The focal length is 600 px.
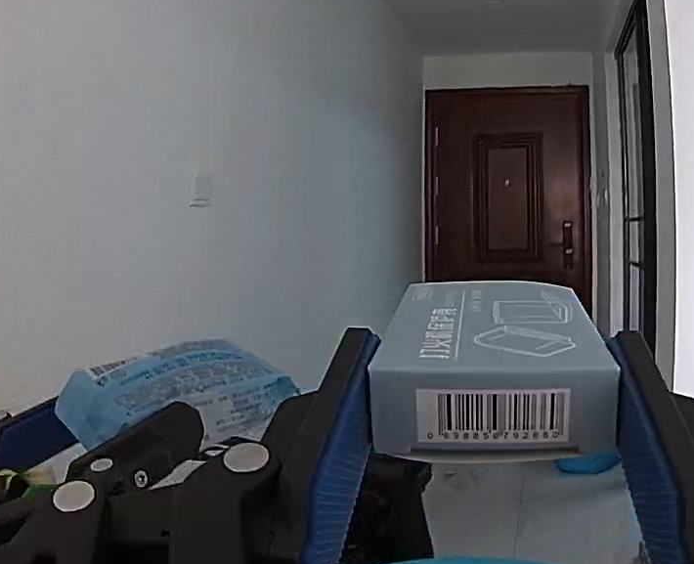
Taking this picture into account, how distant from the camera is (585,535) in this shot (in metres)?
2.039

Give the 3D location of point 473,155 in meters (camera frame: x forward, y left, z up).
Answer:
(4.220, -0.910, 0.911)

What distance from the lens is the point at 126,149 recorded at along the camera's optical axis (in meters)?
1.282

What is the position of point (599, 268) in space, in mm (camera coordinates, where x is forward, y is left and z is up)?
(3605, -1601, 63)

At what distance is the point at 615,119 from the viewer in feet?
10.033

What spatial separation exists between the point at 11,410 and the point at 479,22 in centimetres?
343.7

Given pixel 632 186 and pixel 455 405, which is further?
pixel 632 186

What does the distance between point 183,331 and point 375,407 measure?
4.939 feet

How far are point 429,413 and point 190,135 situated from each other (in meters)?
1.537

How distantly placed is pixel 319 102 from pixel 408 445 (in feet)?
7.906

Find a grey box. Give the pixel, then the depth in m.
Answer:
[493, 368], 0.102 m

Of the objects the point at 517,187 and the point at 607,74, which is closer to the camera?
the point at 607,74

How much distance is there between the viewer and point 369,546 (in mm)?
1384

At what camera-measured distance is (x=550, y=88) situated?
399.0cm

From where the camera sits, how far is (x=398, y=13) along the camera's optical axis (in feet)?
11.046

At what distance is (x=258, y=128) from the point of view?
1.894 meters

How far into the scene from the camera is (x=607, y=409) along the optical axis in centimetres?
9.8
